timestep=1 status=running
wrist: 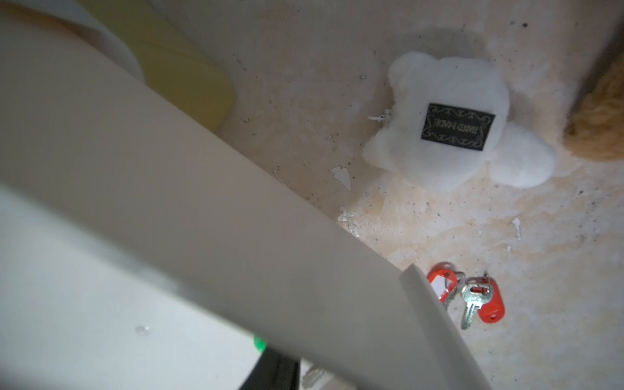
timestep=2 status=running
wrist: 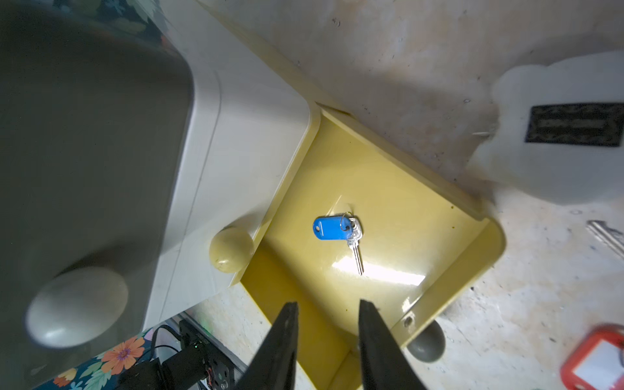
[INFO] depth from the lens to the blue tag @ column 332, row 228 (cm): 23
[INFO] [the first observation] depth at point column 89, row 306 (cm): 9
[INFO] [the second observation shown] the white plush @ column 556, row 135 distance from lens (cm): 10
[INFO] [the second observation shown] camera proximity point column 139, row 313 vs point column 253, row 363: point column 253, row 363
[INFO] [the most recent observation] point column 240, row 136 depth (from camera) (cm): 11
